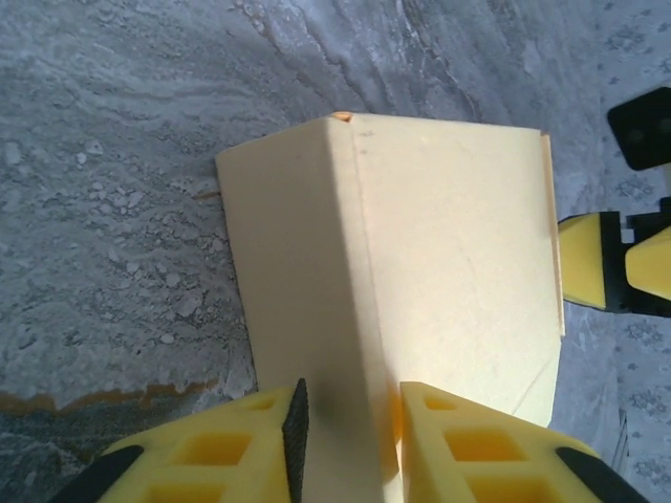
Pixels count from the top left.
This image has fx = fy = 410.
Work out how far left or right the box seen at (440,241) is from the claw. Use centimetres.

About 2.6 centimetres right, I think.

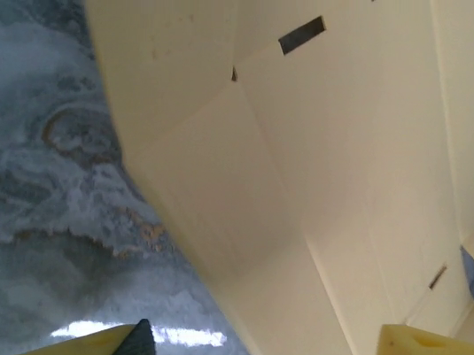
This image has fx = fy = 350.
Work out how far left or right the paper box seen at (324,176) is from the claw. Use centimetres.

About 2.2 centimetres right, I think.

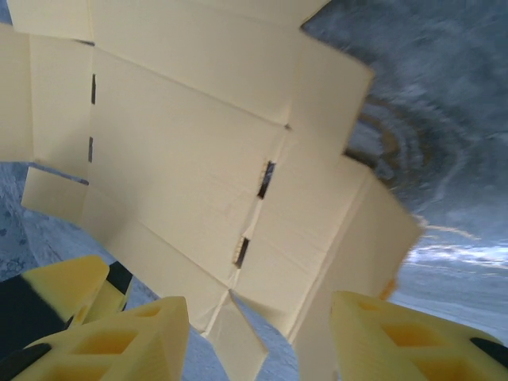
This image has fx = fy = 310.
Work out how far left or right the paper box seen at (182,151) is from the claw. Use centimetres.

About 4.4 centimetres left, I think.

